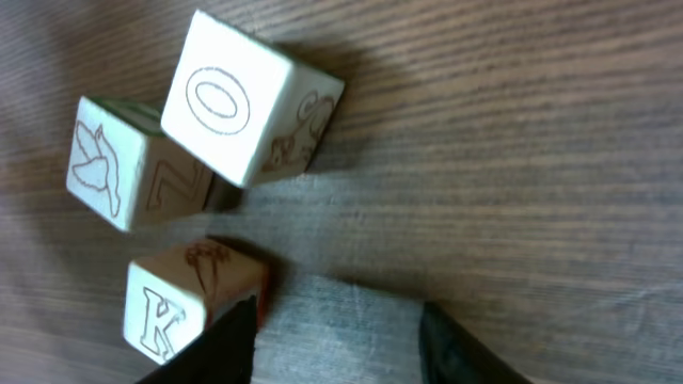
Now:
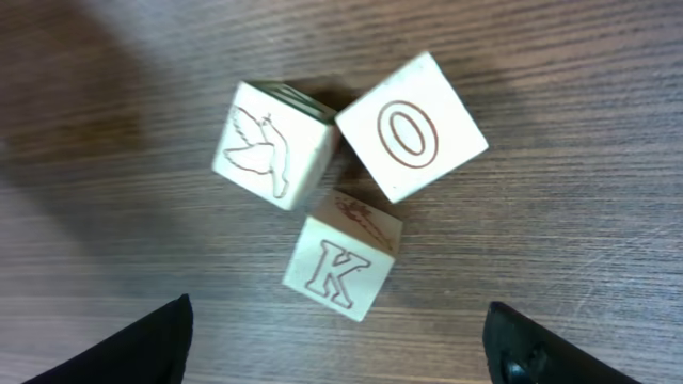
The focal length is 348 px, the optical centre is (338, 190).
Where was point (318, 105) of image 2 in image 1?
hidden
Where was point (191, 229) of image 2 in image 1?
[101, 254]
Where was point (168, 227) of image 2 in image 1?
[83, 250]
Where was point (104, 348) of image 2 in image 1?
on the gripper
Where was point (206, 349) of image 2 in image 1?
out of view
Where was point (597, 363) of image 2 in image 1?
on the gripper
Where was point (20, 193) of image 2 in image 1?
out of view
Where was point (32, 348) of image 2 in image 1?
out of view
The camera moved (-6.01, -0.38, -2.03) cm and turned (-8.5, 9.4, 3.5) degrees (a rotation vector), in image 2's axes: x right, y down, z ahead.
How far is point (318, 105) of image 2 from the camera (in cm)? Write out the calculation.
Same point in image 1: hidden, so can't triangulate
Depth ≈ 11.8 cm
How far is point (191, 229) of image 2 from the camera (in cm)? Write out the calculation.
Same point in image 1: (101, 254)
Lens distortion: small
Corrected for the turn = (101, 254) rotated by (8.5, -9.4, -3.5) degrees = (16, 225)
Parallax in x = 16 − 191 = -175 px
Pixels from centre = 16 − 338 = -322 px
Depth = (focal length × move right − pixels from centre × move ahead) ÷ parallax = (348 × (-6.01) − (-322) × (-2.03)) ÷ (-175) = (-2091.48 − 653.66) ÷ (-175) = -2745.14 ÷ (-175) = 15.7 cm
